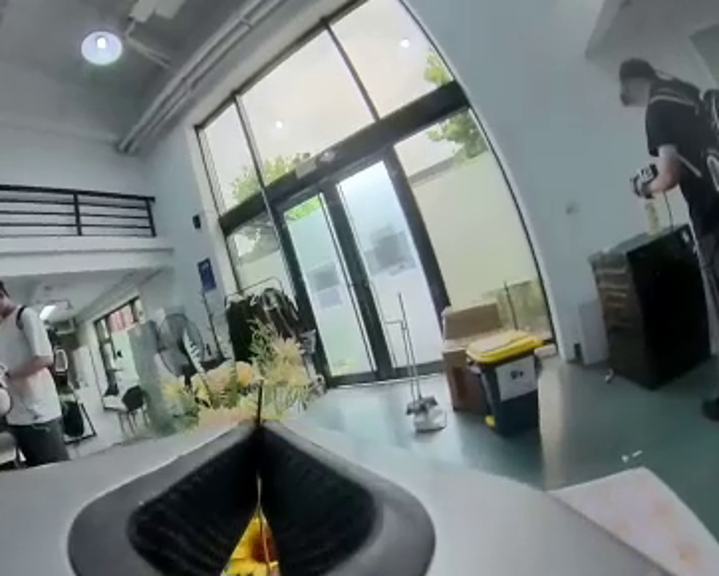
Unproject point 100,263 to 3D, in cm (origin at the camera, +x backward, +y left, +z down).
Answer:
(-288.3, 325.2, -30.9)

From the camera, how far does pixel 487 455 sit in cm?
160.7

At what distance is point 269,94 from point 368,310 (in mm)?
3075

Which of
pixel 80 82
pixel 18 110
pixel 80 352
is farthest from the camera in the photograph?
pixel 80 352

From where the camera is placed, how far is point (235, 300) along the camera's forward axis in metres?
3.42

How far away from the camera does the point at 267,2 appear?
8.586 ft

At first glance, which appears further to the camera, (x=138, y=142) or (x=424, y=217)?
(x=138, y=142)

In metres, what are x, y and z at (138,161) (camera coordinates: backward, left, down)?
(-3.909, 3.626, -2.202)

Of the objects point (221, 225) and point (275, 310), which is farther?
point (221, 225)

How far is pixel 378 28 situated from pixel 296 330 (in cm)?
359.4

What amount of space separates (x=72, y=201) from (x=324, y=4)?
165.11 inches

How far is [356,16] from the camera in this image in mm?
2927

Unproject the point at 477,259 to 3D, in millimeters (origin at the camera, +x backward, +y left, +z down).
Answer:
(-2922, -1126, -263)

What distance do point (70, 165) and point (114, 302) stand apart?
3.22m

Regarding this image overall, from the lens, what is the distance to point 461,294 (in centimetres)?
300.5

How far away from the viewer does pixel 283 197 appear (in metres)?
3.50

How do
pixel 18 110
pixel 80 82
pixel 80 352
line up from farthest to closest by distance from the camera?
pixel 80 352 > pixel 80 82 > pixel 18 110

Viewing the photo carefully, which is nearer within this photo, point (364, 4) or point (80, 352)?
point (364, 4)

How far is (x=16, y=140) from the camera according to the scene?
203.0 centimetres

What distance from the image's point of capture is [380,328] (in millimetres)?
3259

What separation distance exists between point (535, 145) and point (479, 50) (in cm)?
101.6

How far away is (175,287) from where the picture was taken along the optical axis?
157.84 inches

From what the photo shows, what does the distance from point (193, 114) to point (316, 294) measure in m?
3.29
